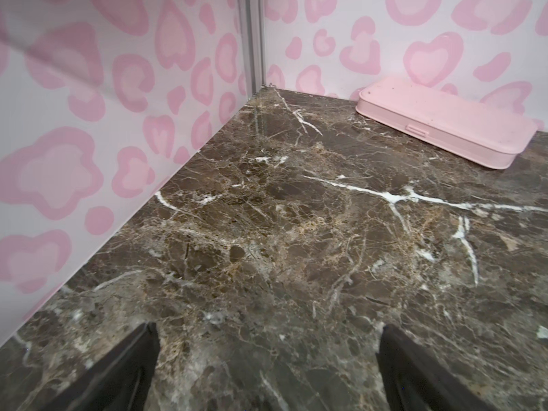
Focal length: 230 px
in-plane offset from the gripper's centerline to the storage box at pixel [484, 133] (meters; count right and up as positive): (+0.26, +0.04)
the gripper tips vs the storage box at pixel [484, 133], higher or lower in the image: lower
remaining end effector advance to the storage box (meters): 0.22
